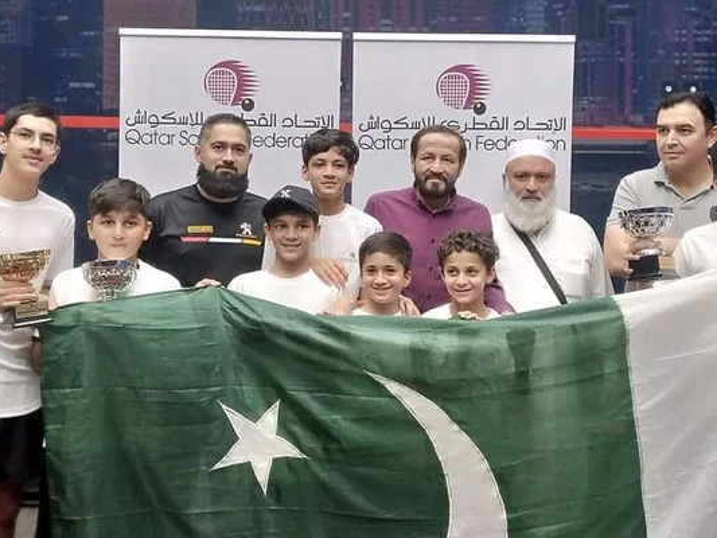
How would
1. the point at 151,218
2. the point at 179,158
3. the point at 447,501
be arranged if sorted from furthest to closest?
the point at 179,158 → the point at 151,218 → the point at 447,501

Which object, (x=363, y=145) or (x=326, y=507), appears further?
(x=363, y=145)

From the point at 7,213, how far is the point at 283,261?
3.27 ft

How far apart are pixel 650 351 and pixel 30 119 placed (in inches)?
91.0

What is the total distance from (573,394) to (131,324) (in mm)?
1468

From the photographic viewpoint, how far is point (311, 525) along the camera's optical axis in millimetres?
3697

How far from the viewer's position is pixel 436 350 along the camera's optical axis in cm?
376

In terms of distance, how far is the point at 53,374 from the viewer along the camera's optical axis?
3.73 meters

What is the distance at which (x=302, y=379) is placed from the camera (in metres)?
3.76

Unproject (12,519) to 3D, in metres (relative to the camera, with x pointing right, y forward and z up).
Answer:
(-1.25, 4.17, -0.91)

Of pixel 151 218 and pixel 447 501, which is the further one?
pixel 151 218

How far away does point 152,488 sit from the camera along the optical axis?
12.1 ft

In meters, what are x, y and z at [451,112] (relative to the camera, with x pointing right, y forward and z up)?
(0.47, 5.82, 0.79)

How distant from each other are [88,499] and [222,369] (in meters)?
0.59

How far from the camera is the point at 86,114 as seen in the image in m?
6.13

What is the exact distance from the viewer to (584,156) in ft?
20.0

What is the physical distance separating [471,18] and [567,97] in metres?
0.73

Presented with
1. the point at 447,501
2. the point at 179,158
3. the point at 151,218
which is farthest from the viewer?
the point at 179,158

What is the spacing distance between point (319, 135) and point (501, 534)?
1.83 metres

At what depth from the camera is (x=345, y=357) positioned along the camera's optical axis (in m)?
3.76

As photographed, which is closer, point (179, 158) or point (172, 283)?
point (172, 283)

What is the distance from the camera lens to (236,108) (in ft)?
19.2

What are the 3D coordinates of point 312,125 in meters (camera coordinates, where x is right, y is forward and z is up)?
(-0.23, 5.87, 0.73)
